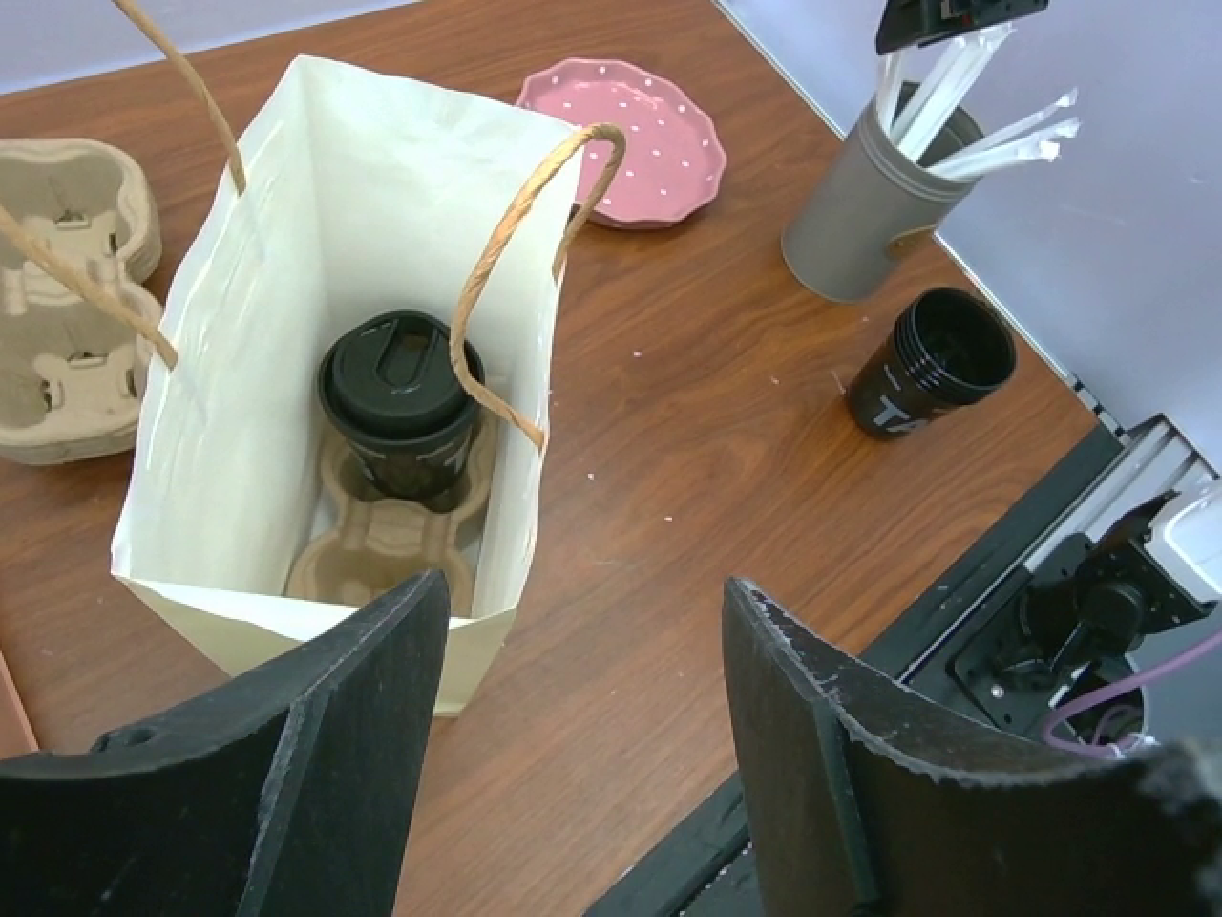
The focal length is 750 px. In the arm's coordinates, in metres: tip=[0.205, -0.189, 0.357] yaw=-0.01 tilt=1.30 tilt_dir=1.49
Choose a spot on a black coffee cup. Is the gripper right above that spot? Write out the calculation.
Black coffee cup: pixel (392, 392)
Going straight down, the gripper lands at: (467, 747)
Error right in the picture ≈ -0.062 m
Error up in the picture ≈ 0.162 m
Picture right, in the arm's axes = (cos(yaw), sin(yaw)) = (cos(-0.01), sin(-0.01)) = (1.000, -0.010)
Picture up, in the arm's axes = (-sin(yaw), cos(yaw)) = (0.010, 1.000)
Move = error right · picture right + error up · picture up = -0.062 · (1.000, -0.010) + 0.162 · (0.010, 1.000) = (-0.060, 0.163) m
Target = tip + move = (0.205, -0.189) + (-0.060, 0.163) = (0.145, -0.026) m
Length of the move = √((-0.060)² + 0.163²) = 0.174 m
Lined up (within 0.02 m)? 0.174 ≥ 0.02, so no
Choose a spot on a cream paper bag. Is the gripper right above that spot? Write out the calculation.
Cream paper bag: pixel (384, 180)
Going straight down, the gripper lands at: (467, 747)
Error right in the picture ≈ -0.071 m
Error up in the picture ≈ 0.222 m
Picture right, in the arm's axes = (cos(yaw), sin(yaw)) = (cos(-0.01), sin(-0.01)) = (1.000, -0.010)
Picture up, in the arm's axes = (-sin(yaw), cos(yaw)) = (0.010, 1.000)
Move = error right · picture right + error up · picture up = -0.071 · (1.000, -0.010) + 0.222 · (0.010, 1.000) = (-0.069, 0.223) m
Target = tip + move = (0.205, -0.189) + (-0.069, 0.223) = (0.136, 0.034) m
Length of the move = √((-0.069)² + 0.223²) = 0.233 m
Lined up (within 0.02 m)? 0.233 ≥ 0.02, so no
